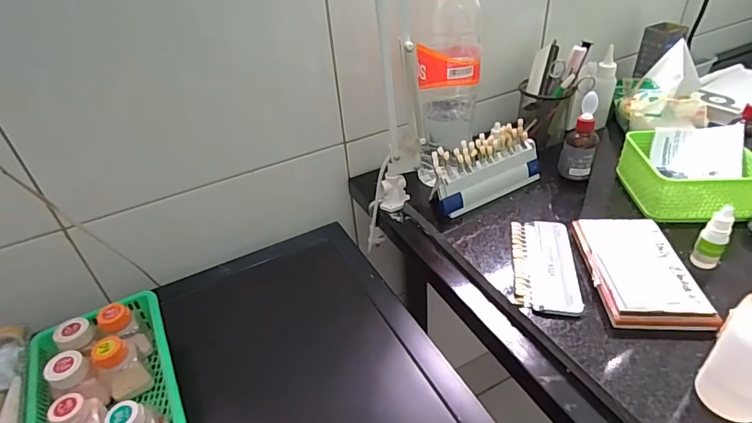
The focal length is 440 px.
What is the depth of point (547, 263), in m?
0.50
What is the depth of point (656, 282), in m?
0.47
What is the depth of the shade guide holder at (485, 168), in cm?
60.9
